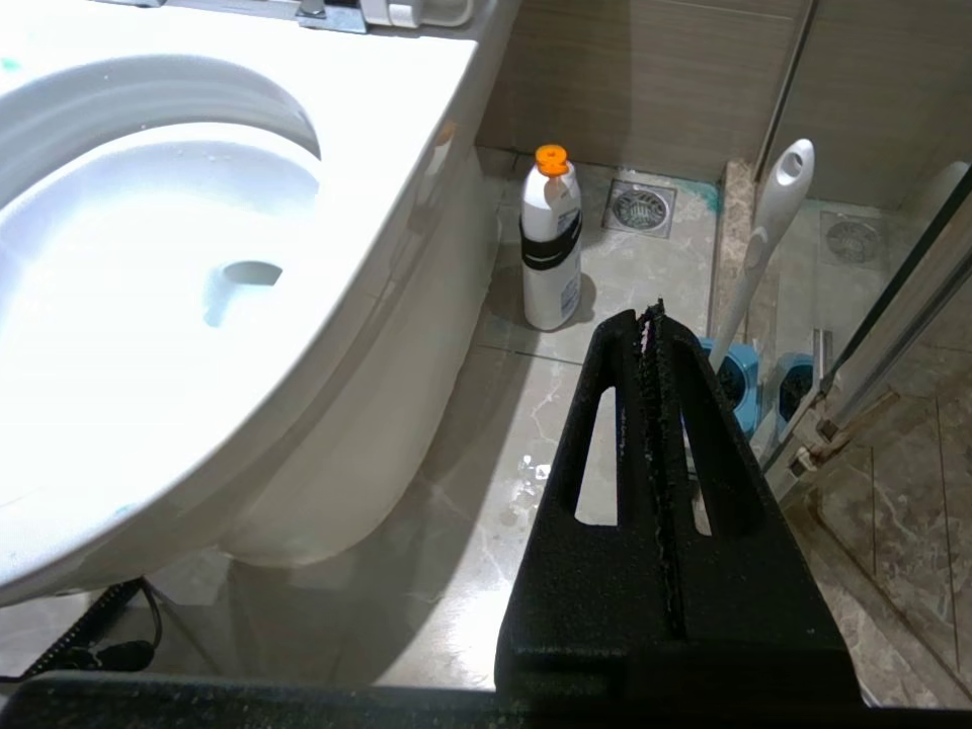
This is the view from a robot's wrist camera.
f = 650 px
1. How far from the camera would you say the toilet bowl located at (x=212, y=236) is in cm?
60.8
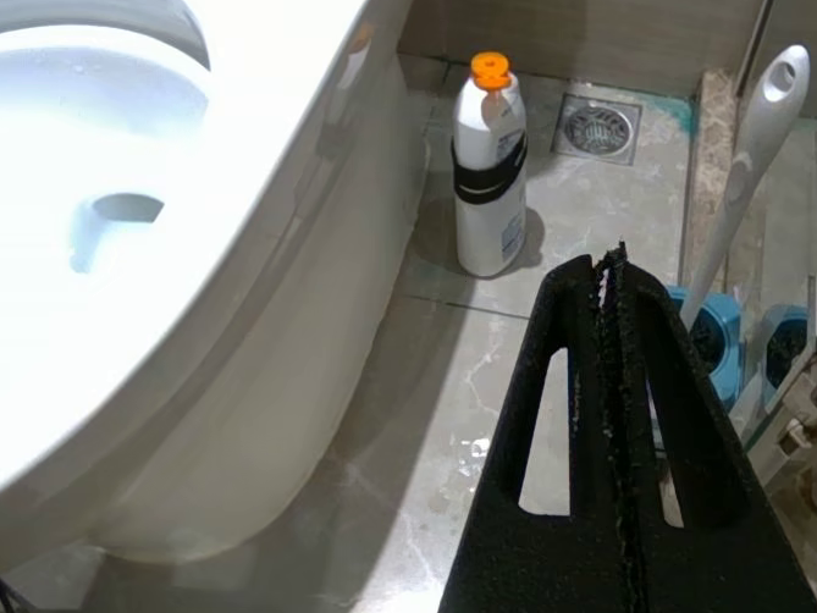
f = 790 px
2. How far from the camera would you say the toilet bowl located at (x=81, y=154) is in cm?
60.2
